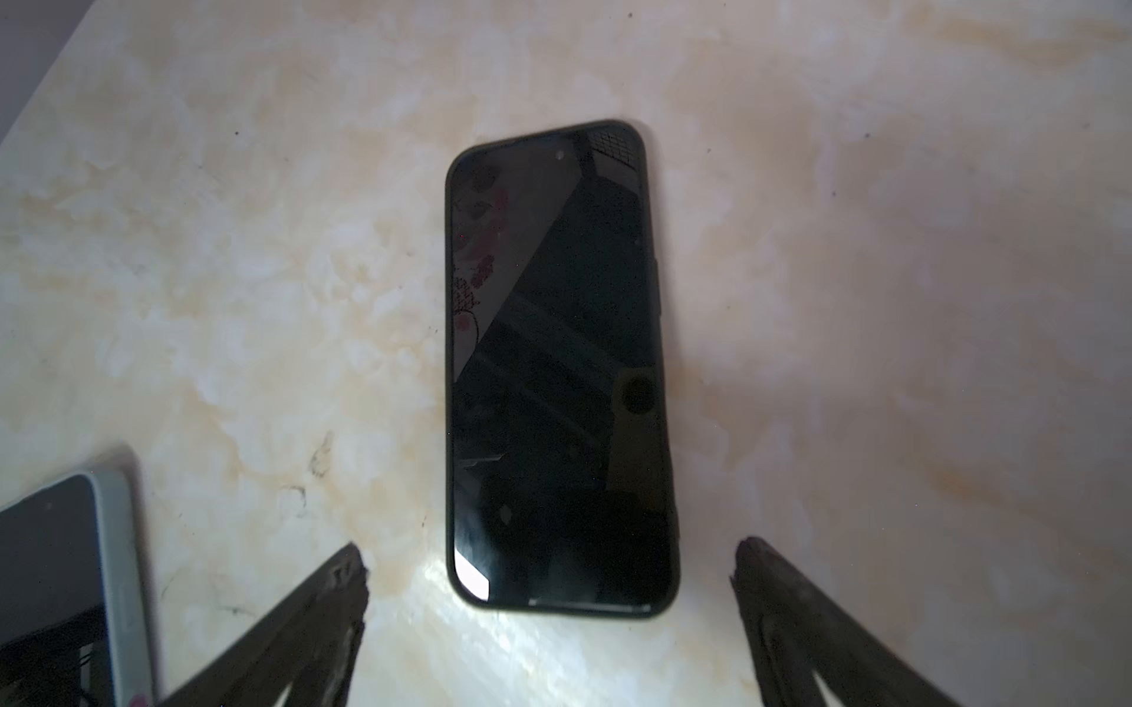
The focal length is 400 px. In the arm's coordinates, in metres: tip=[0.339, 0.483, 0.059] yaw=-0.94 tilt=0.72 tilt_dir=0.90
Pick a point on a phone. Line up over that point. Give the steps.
Phone: pixel (560, 465)
Where the gripper would land: (568, 531)
Offset right in the picture ~ -0.001 m
Offset up in the picture ~ 0.018 m
Picture right, in the arm's axes = (cos(yaw), sin(yaw)) = (cos(-0.94), sin(-0.94)) = (0.590, -0.808)
Picture up, in the arm's axes = (-sin(yaw), cos(yaw)) = (0.808, 0.590)
Move = offset right * picture right + offset up * picture up = -0.001 * (0.590, -0.808) + 0.018 * (0.808, 0.590) = (0.014, 0.011) m
Goal = tip + move = (0.339, 0.483) + (0.014, 0.011) = (0.353, 0.494) m
Distance to move = sqrt(0.014**2 + 0.011**2) = 0.018 m
Lined up already (within 0.02 m)? 0.018 < 0.02, so yes
